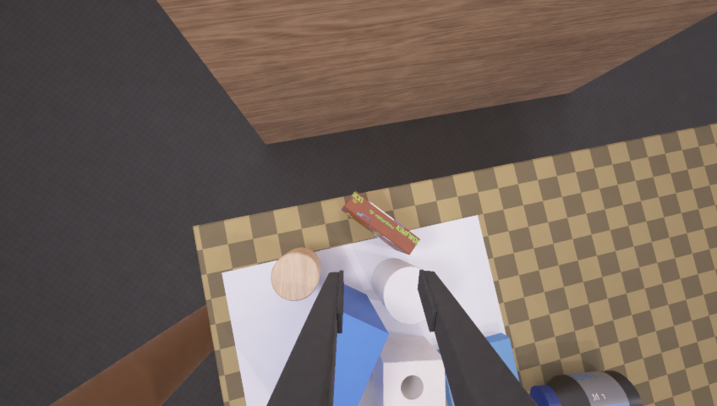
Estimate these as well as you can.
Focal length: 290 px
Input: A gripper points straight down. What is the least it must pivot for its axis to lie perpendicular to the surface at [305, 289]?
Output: around 1°
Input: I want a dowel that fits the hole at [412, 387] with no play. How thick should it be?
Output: around 2.2 centimetres
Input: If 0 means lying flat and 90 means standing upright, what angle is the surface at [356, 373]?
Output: around 0°
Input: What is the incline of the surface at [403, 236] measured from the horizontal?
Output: around 0°
